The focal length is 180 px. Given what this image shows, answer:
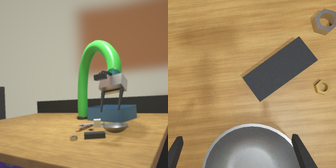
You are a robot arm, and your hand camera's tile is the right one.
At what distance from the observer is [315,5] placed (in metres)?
0.232

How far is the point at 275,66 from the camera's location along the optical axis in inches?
8.15

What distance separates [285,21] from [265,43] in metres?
0.038

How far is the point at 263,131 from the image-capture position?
202 mm

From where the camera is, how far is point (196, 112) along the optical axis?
225 millimetres

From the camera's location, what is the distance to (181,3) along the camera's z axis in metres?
0.237

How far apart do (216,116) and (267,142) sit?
0.236 feet

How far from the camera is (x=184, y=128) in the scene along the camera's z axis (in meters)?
0.224

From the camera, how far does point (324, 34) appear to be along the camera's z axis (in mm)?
225

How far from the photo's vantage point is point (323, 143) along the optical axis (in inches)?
8.60

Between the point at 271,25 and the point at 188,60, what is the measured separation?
119 millimetres

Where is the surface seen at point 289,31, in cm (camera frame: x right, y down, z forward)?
(4.8, -6.8, 23.0)

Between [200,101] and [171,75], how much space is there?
0.177 feet

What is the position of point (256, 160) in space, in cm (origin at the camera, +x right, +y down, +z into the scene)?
(0.6, 9.4, 21.5)

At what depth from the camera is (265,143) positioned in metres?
0.214

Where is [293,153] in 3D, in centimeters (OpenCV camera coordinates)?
(4.6, 7.8, 19.8)
